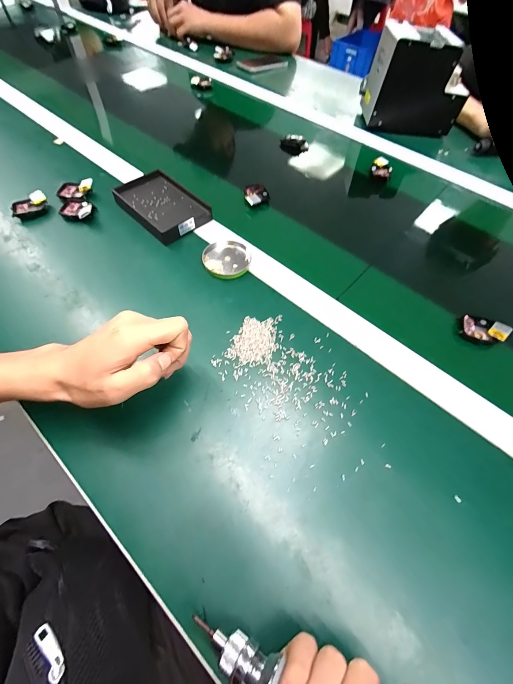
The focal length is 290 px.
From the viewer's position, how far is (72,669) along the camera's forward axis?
0.781ft

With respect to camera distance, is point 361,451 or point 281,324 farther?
point 281,324

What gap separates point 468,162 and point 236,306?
614 mm

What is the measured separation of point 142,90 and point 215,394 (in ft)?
3.46

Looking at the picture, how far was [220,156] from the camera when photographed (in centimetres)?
125.9

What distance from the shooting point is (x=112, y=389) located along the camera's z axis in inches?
8.54

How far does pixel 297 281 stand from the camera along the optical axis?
1.289ft

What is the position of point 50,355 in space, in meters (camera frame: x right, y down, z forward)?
(-0.175, 0.011, 0.246)

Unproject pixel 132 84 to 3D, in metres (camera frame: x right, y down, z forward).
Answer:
(-0.366, -0.763, 0.858)

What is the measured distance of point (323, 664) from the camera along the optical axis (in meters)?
0.17

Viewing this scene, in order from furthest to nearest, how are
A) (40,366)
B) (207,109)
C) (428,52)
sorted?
1. (207,109)
2. (428,52)
3. (40,366)

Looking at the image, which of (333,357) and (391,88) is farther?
(391,88)

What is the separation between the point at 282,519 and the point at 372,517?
0.267ft

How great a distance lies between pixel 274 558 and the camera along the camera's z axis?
23.8cm

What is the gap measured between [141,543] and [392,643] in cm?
20.8

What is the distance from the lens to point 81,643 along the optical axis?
252mm

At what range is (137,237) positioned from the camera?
419 millimetres

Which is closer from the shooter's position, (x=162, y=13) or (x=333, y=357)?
(x=333, y=357)

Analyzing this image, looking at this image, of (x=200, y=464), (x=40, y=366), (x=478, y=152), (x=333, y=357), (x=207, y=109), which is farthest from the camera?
(x=207, y=109)

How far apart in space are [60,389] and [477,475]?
0.38 metres

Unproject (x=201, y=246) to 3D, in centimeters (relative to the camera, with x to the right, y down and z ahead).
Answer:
(-7.8, -13.4, 41.0)

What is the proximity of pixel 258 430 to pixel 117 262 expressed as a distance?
29.3 cm

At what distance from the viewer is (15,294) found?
36.5 cm
